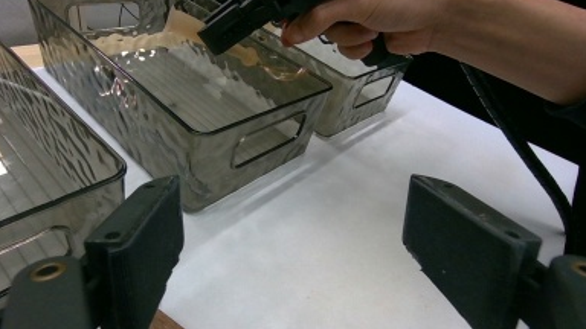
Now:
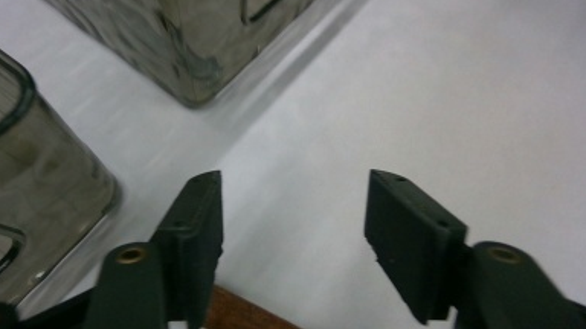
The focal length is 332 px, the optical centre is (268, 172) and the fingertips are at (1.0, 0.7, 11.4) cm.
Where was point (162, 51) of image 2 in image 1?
[179, 174]
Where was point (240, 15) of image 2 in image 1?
[229, 163]
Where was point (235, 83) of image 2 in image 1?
[219, 203]
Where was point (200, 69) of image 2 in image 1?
[199, 189]
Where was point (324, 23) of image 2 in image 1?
[283, 180]
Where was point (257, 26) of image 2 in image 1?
[238, 172]
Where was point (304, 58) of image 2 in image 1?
[266, 197]
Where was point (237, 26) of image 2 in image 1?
[226, 169]
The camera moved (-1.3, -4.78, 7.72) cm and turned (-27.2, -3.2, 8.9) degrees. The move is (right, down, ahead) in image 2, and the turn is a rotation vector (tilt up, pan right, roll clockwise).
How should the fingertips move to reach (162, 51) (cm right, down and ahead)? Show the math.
Match in image 1: (179, 174)
Lens distortion: small
Without the rotation = (179, 174) rotated by (27.2, 3.2, -8.9) degrees = (179, 20)
Parallax in y = 20 - 51 = -31 px
Pixels from centre = 20 - 172 = -152 px
Depth = (focal length * move down - pixels from centre * move ahead) / parallax = (332 * (-4.78) - (-152) * 7.72) / (-31) = (-1586.96 - (-1173.44)) / (-31) = -413.52 / (-31) = 13.3 cm
Right of the camera = (x - centre x) * depth / focal length = (162 - 268) * 13.3 / 332 = -4.2 cm
Down from the camera = (y - centre y) * depth / focal length = (51 - 172) * 13.3 / 332 = -4.8 cm
Offset = (right, down, depth) - fingertips = (-4.2, -4.8, 13.3) - (1.0, 0.7, 11.4) = (-5.2, -5.5, 1.9) cm
If I closed now, would that point be between the fingertips? no
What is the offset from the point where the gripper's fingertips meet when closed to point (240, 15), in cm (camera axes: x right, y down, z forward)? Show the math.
Match in image 1: (229, 163)
Lens distortion: small
Without the rotation = (229, 163) rotated by (27.2, 3.2, -8.9) degrees = (229, -3)
Parallax in y = -3 - 15 = -18 px
Pixels from centre = -3 - 172 = -175 px
Depth = (focal length * move down - pixels from centre * move ahead) / parallax = (332 * (-4.78) - (-175) * 7.72) / (-18) = (-1586.96 - (-1351)) / (-18) = -235.96 / (-18) = 13.1 cm
Right of the camera = (x - centre x) * depth / focal length = (240 - 268) * 13.1 / 332 = -1.1 cm
Down from the camera = (y - centre y) * depth / focal length = (15 - 172) * 13.1 / 332 = -6.2 cm
Offset = (right, down, depth) - fingertips = (-1.1, -6.2, 13.1) - (1.0, 0.7, 11.4) = (-2.1, -6.9, 1.7) cm
If I closed now, would that point be between the fingertips? no
